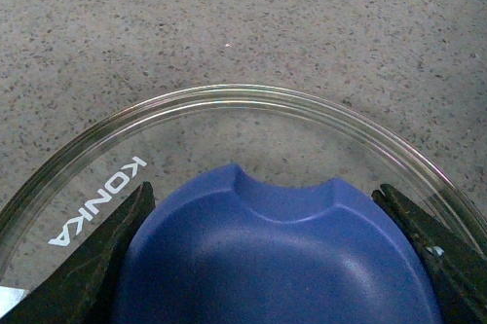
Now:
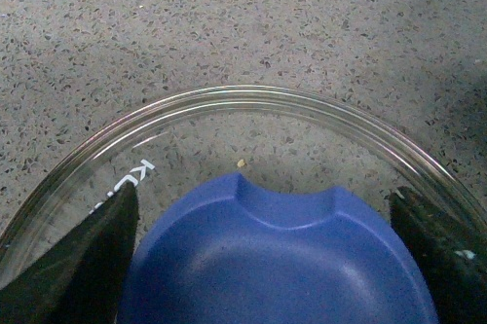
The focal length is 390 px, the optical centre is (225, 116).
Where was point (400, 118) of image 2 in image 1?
[479, 158]
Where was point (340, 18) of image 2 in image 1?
[415, 58]
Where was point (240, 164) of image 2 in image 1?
hidden
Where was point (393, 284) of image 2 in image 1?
on the gripper
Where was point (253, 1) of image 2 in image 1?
[332, 41]
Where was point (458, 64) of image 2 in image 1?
out of view
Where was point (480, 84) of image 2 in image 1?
out of view
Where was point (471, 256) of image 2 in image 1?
on the gripper
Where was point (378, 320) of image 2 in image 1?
on the gripper
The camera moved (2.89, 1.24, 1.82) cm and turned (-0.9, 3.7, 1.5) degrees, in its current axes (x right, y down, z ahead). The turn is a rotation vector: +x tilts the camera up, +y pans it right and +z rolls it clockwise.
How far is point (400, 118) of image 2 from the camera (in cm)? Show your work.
Match in image 1: (479, 158)
Lens distortion: small
With the camera's turn undone = (479, 158) rotated by (0.9, -3.7, -1.5) degrees = (445, 144)
Disparity in x = 445 − 400 = 45 px
Pixels from centre = 445 − 225 = 220 px
Depth = (focal length × move right − pixels from centre × move ahead) ÷ disparity = (390 × 2.89 − 220 × 1.82) ÷ 45 = (1127.1 − 400.4) ÷ 45 = 726.7 ÷ 45 = 16.1 cm
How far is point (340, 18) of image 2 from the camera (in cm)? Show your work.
Match in image 1: (415, 58)
Lens distortion: small
With the camera's turn undone = (415, 58) rotated by (0.9, -3.7, -1.5) degrees = (384, 49)
Disparity in x = 384 − 340 = 44 px
Pixels from centre = 384 − 225 = 159 px
Depth = (focal length × move right − pixels from centre × move ahead) ÷ disparity = (390 × 2.89 − 159 × 1.82) ÷ 44 = (1127.1 − 289.38) ÷ 44 = 837.72 ÷ 44 = 19.0 cm
